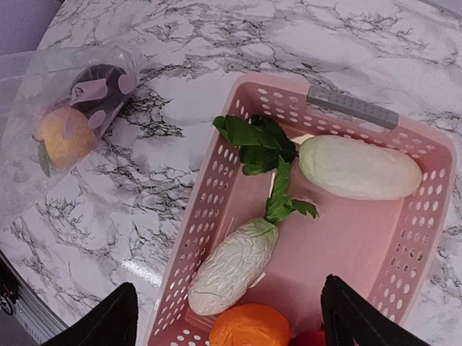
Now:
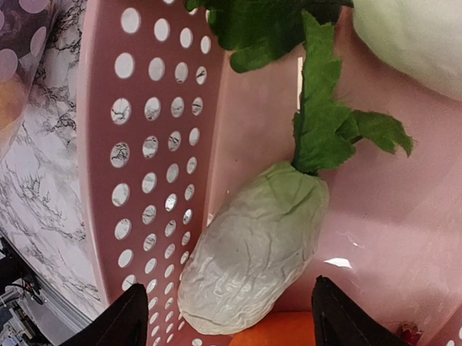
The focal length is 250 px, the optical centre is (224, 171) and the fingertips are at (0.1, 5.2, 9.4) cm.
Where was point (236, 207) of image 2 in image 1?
[239, 230]
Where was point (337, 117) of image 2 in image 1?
[283, 199]
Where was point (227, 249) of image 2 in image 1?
[233, 248]
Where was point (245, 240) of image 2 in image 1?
[242, 243]
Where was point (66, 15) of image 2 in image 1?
[141, 101]
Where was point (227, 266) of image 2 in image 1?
[232, 255]
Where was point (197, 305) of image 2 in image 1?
[207, 283]
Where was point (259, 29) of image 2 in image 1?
[259, 157]
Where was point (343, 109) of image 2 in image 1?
[288, 197]
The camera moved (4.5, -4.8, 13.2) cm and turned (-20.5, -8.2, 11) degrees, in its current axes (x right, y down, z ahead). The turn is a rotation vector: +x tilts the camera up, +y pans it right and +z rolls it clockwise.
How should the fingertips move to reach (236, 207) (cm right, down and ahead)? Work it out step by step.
In image 1: (239, 230)
Lens distortion: small
Without the rotation = (239, 230) rotated by (20.5, 8.2, -11) degrees = (278, 133)
Disparity in y = 133 - 207 = -74 px
Pixels from centre = 133 - 171 = -38 px
Depth = (focal length * move down - pixels from centre * move ahead) / disparity = (250 * (-4.8) - (-38) * 13.2) / (-74) = (-1200 - (-501.6)) / (-74) = -698.4 / (-74) = 9.4 cm
Right of the camera = (x - centre x) * depth / focal length = (236 - 224) * 9.4 / 250 = 0.5 cm
Down from the camera = (y - centre y) * depth / focal length = (207 - 171) * 9.4 / 250 = 1.4 cm
Offset = (right, down, depth) - fingertips = (0.5, 1.4, 9.4) - (0.1, 5.2, 9.4) = (0.4, -3.8, 0.0) cm
Between the fingers? no
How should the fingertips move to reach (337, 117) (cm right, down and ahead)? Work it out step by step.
In image 1: (283, 199)
Lens distortion: too large to triangulate
Depth ~ 8.3 cm
Right of the camera ~ 4.1 cm
Down from the camera ~ -1.9 cm
Offset = (right, down, depth) - fingertips = (4.1, -1.9, 8.3) - (0.1, 5.2, 9.4) = (4.0, -7.1, -1.1) cm
Between the fingers? no
